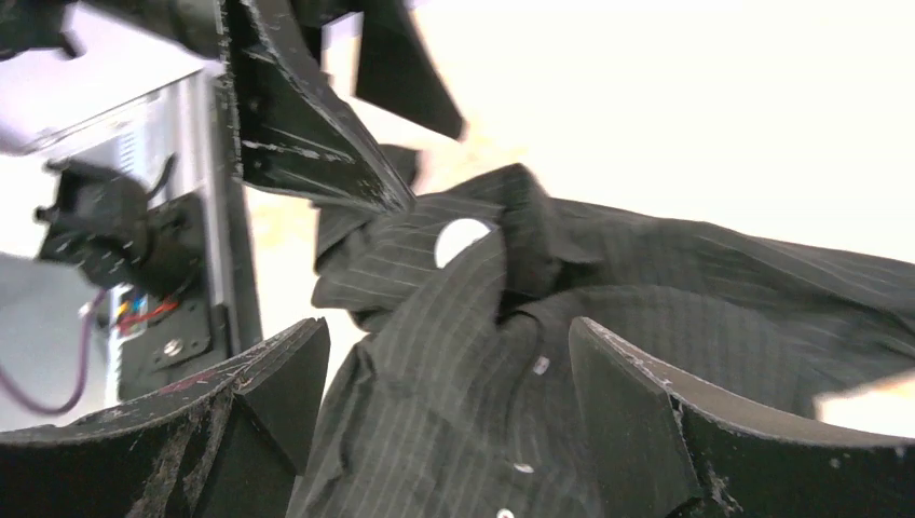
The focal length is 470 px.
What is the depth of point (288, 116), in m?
0.203
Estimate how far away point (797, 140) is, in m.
0.405
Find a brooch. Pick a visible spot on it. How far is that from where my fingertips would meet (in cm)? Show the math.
Where the fingertips would meet: at (445, 326), depth: about 14.9 cm
Brooch: at (462, 241), depth: about 28.4 cm
Ahead = object depth - fingertip depth = 28.4 - 14.9 = 13.5 cm
Right of the fingertips: about 0.7 cm
Down from the fingertips: about -3.3 cm
Total distance = sqrt(ahead^2 + right^2 + down^2) = sqrt(13.5^2 + 0.7^2 + (-3.3)^2) = 13.9 cm
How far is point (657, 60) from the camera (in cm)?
47.2
